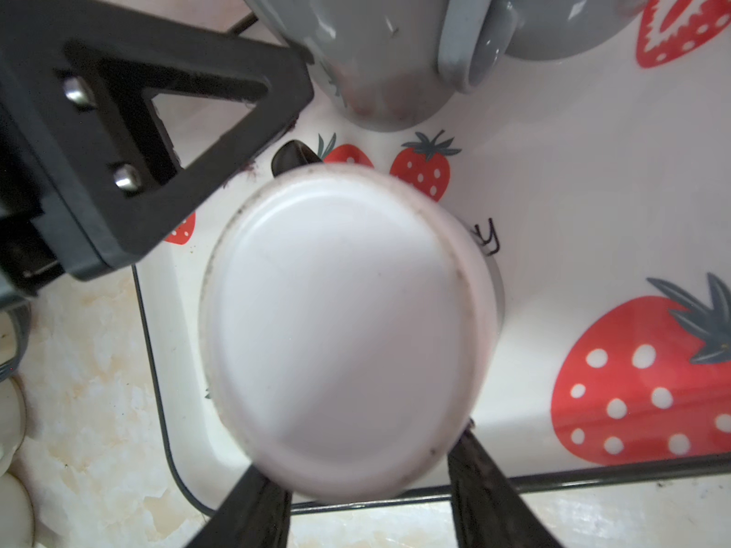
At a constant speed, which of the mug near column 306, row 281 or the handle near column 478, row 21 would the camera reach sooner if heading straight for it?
the mug
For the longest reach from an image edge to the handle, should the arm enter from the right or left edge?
left
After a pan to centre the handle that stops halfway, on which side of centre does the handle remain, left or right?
right
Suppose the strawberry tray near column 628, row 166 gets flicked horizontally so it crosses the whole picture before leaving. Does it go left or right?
left
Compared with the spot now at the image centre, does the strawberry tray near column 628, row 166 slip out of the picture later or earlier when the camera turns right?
later
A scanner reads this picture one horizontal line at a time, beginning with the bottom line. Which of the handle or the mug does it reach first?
the mug
